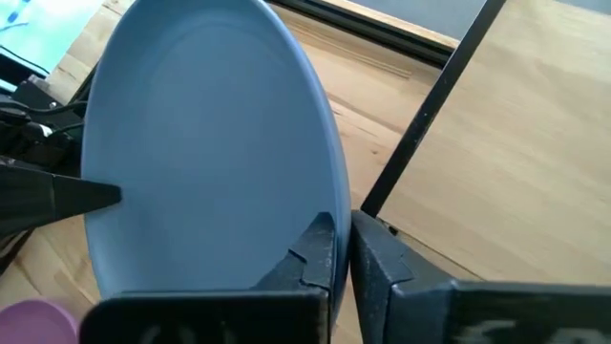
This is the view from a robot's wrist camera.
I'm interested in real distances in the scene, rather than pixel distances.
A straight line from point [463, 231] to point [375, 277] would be 6.0 in long.
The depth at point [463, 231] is 7.7 in.
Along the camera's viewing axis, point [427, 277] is 2.4 in out.
